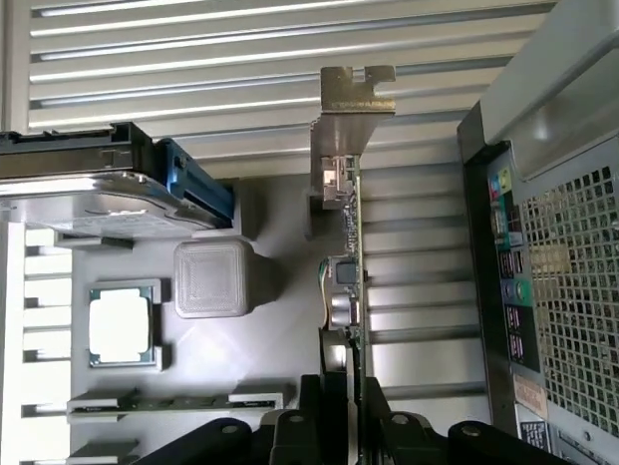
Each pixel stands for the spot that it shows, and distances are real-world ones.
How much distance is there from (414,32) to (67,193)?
0.27 meters

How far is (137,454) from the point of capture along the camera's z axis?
0.27 meters

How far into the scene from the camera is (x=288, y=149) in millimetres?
301

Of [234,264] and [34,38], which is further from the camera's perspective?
[34,38]

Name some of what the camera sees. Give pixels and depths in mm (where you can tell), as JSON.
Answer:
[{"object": "silver drive", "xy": [80, 189], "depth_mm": 149}, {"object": "memory stick", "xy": [177, 400], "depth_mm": 270}, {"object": "gpu", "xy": [345, 247]}, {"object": "CPU chip", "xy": [122, 323], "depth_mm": 269}]

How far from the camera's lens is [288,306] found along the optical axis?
11.03 inches

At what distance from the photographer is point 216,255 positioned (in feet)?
0.47

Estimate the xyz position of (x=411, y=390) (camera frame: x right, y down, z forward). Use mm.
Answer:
(72, 111, 274)

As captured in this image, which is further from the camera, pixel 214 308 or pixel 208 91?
pixel 208 91

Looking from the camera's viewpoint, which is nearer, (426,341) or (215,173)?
(426,341)

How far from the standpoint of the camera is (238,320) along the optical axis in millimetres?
279

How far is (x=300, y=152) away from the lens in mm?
300

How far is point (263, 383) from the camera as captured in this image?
0.27 m

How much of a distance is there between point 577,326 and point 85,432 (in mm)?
315

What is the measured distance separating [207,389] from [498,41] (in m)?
0.34

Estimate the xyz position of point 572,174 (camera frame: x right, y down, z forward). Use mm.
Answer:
(120, -27, 179)

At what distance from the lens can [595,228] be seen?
0.17 meters

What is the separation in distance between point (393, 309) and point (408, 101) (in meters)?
0.16
